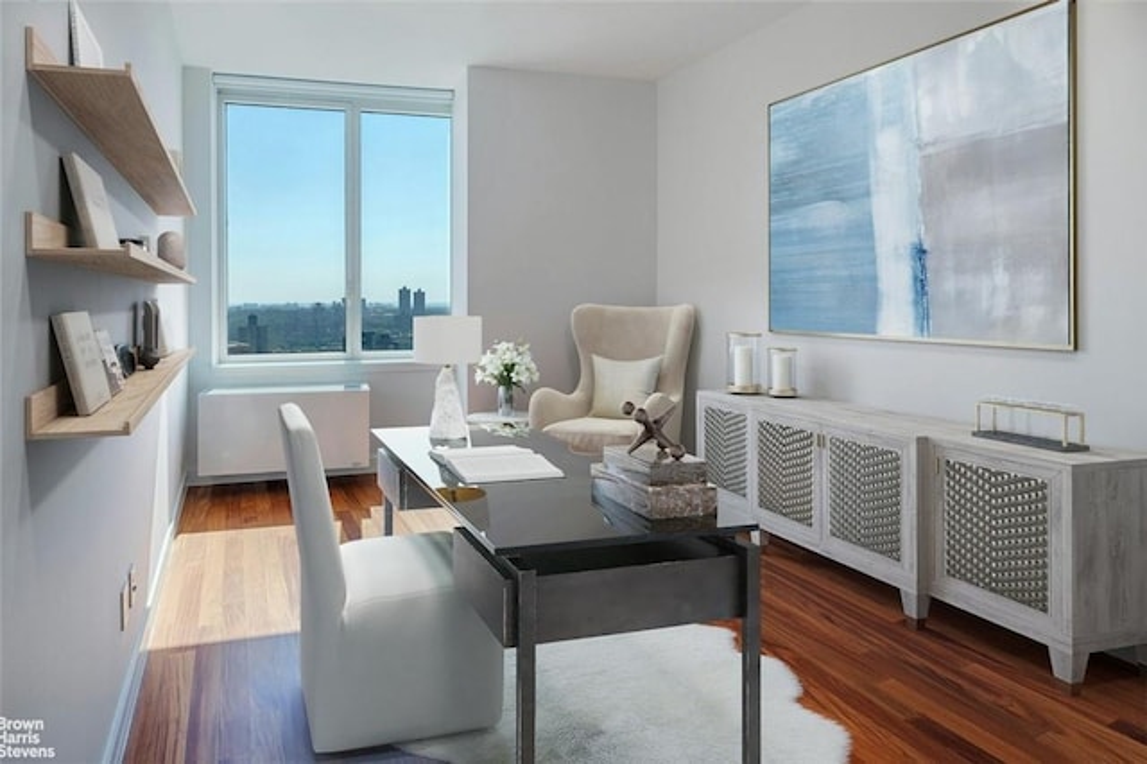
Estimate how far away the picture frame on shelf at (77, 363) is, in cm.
163.7
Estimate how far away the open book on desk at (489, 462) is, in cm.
255.1
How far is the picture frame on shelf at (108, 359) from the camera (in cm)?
196.1
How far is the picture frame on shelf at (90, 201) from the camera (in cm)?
176.0
